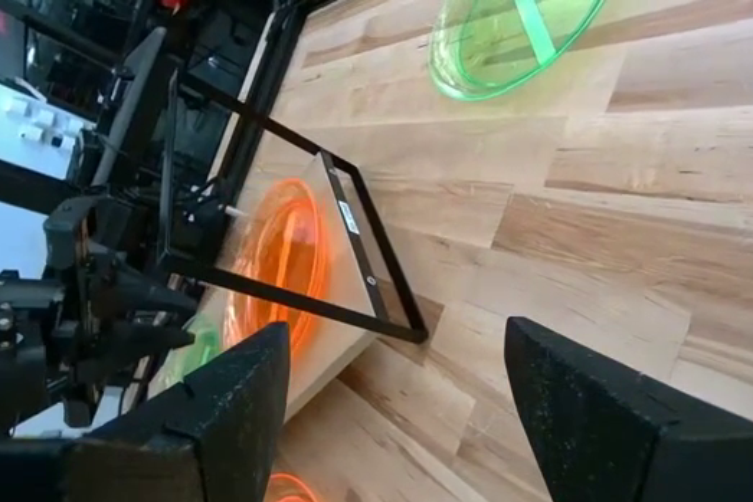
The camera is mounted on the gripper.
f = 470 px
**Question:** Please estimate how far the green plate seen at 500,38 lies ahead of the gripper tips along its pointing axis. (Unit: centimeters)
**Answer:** 29 centimeters

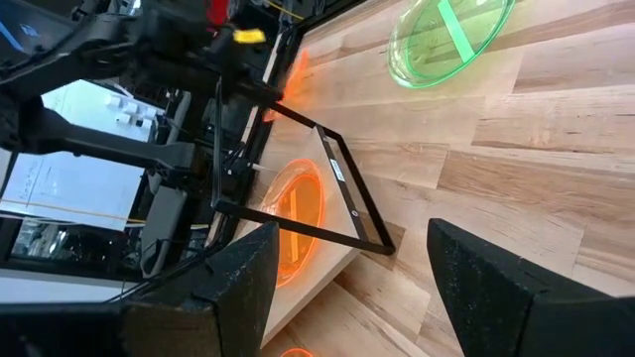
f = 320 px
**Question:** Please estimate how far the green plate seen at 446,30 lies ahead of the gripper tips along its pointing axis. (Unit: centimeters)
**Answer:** 29 centimeters

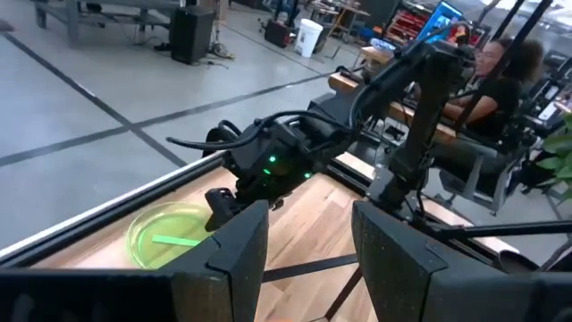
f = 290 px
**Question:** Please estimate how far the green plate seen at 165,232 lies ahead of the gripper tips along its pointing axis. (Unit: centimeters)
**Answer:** 31 centimeters

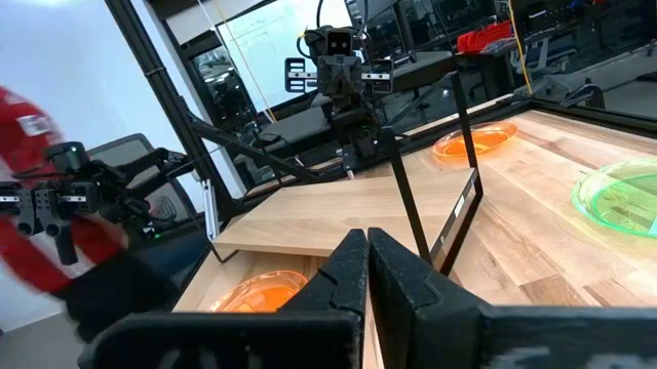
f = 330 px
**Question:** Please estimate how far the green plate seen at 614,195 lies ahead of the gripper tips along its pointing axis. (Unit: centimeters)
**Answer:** 25 centimeters

